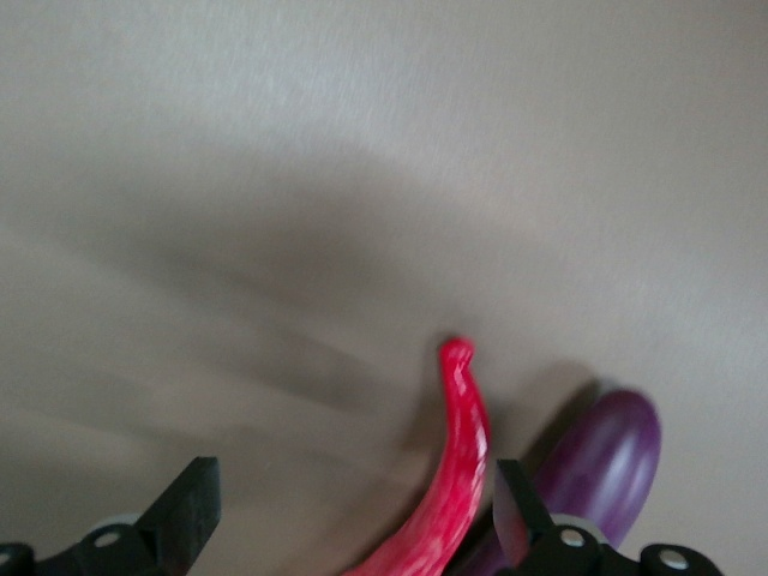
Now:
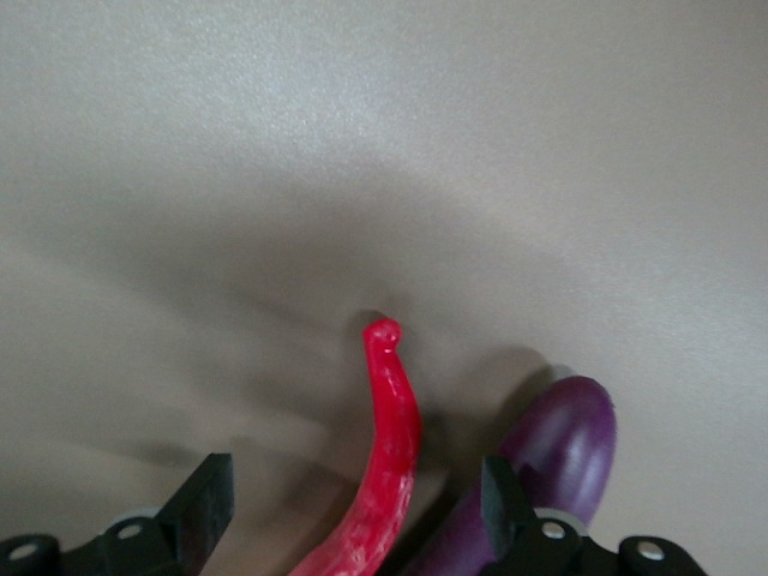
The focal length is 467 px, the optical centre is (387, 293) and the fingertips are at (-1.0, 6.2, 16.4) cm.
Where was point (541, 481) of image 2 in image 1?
[589, 488]
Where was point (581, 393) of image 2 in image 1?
[630, 405]
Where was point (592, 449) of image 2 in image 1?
[638, 458]
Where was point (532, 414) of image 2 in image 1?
[583, 424]
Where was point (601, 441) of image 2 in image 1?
[647, 450]
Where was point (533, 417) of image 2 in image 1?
[584, 426]
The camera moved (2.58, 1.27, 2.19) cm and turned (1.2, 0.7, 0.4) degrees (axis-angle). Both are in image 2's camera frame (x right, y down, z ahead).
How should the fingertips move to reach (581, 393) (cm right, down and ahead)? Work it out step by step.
Same point in image 1: (630, 405)
Lens distortion: small
Corrected for the turn = (630, 405) rotated by (-1.2, -0.7, -0.4) degrees = (625, 413)
Shift in x = 625 − 581 = 44 px
Pixels from centre = 625 − 387 = 238 px
Depth = (focal length × move right − pixels from centre × move ahead) / shift = (467 × 2.58 − 238 × 2.19) / 44 = (1204.86 − 521.22) / 44 = 683.64 / 44 = 15.5 cm
Right of the camera = (x − centre x) × depth / focal length = (581 − 387) × 15.5 / 467 = 6.4 cm
Down from the camera = (y − centre y) × depth / focal length = (393 − 293) × 15.5 / 467 = 3.3 cm
Offset = (right, down, depth) − fingertips = (6.4, 3.3, 15.5) − (-1.0, 6.2, 16.4) = (7.4, -2.9, -0.9) cm
Between the fingers? no
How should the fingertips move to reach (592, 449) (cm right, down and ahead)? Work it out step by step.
Same point in image 1: (638, 458)
Lens distortion: small
Corrected for the turn = (638, 458) rotated by (-1.2, -0.7, -0.4) degrees = (634, 466)
Shift in x = 634 − 592 = 42 px
Pixels from centre = 634 − 387 = 247 px
Depth = (focal length × move right − pixels from centre × move ahead) / shift = (467 × 2.58 − 247 × 2.19) / 42 = (1204.86 − 540.93) / 42 = 663.93 / 42 = 15.8 cm
Right of the camera = (x − centre x) × depth / focal length = (592 − 387) × 15.8 / 467 = 6.9 cm
Down from the camera = (y − centre y) × depth / focal length = (449 − 293) × 15.8 / 467 = 5.3 cm
Offset = (right, down, depth) − fingertips = (6.9, 5.3, 15.8) − (-1.0, 6.2, 16.4) = (7.9, -0.9, -0.6) cm
Between the fingers? no
